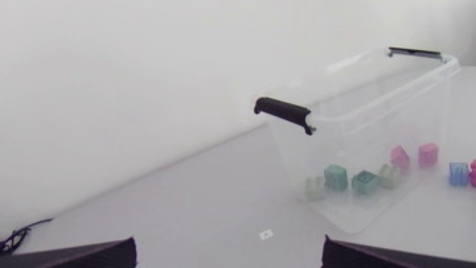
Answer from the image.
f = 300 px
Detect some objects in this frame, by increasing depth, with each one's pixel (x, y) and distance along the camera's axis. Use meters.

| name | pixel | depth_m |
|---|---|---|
| clear plastic storage box | [357, 135] | 0.290 |
| teal cube | [365, 182] | 0.335 |
| pink cube | [399, 157] | 0.345 |
| teal cube | [336, 177] | 0.345 |
| blue cube | [459, 172] | 0.350 |
| green cube | [389, 174] | 0.352 |
| pink cube | [427, 156] | 0.381 |
| green cube | [315, 188] | 0.411 |

